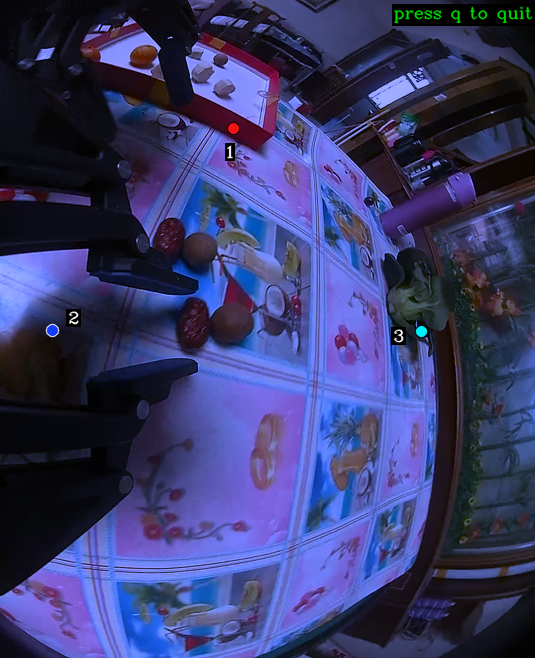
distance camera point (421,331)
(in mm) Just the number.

319

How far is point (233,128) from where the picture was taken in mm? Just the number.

200

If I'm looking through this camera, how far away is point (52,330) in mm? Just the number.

96

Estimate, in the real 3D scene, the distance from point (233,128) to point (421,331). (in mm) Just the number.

360

